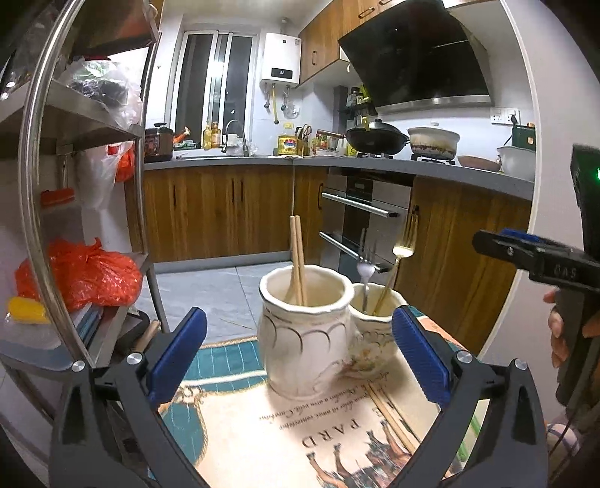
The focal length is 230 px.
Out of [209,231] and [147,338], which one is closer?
[147,338]

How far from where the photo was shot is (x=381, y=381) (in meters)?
0.239

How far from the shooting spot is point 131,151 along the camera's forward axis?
973 millimetres

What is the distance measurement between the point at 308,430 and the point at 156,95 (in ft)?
7.200

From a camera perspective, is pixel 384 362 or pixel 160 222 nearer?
pixel 384 362

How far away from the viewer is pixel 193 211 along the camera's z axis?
1.430 meters

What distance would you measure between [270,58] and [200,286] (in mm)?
1970

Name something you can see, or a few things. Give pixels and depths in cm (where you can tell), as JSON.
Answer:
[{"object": "smaller jar", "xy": [375, 333], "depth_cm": 21.7}, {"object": "silver fork", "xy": [365, 262]}, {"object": "gold fork", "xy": [403, 247]}, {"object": "larger jar", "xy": [306, 333], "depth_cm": 17.7}, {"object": "printed cloth", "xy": [240, 431], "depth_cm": 17.0}]

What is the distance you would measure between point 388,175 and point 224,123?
69.18 inches

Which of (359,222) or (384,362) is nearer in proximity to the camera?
(384,362)

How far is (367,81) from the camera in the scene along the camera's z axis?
121.7 cm

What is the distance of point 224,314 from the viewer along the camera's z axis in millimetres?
1151

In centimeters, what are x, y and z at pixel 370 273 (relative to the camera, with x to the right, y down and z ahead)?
(9.5, 3.5, 28.6)

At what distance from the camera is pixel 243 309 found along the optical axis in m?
1.213

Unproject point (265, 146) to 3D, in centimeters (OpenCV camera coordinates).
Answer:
(-28.9, -91.1, 196.7)

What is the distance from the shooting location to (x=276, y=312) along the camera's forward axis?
0.179 meters

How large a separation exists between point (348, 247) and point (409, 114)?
100.1 centimetres

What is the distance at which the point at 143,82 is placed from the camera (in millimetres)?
484
